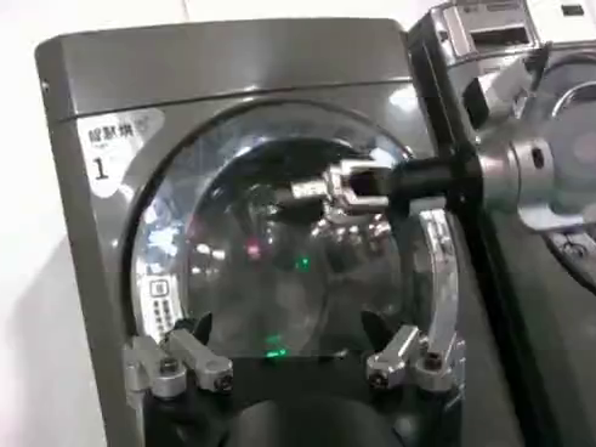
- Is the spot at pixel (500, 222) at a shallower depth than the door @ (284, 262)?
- No.
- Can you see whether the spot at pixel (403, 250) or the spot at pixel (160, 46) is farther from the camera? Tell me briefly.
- That's the spot at pixel (403, 250).
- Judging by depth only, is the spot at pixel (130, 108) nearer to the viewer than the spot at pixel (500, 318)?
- Yes.
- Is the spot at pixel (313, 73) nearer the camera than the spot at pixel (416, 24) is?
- Yes.
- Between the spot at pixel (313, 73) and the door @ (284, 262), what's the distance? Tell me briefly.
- About 32.3 centimetres apart.
